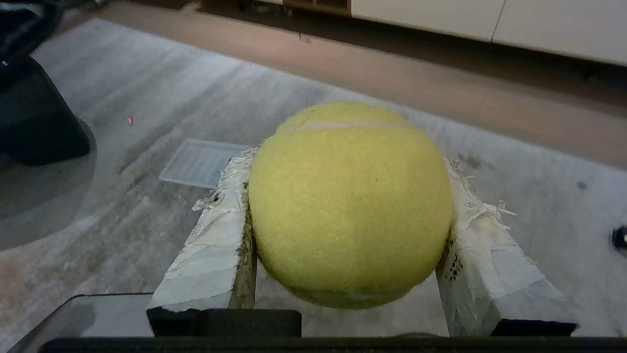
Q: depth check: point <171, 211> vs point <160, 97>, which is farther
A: Point <160, 97> is further.
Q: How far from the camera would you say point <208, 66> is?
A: 143 centimetres or so.
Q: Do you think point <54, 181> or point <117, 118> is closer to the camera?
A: The closer one is point <54, 181>.
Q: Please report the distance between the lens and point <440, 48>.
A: Roughly 135 centimetres from the viewpoint.
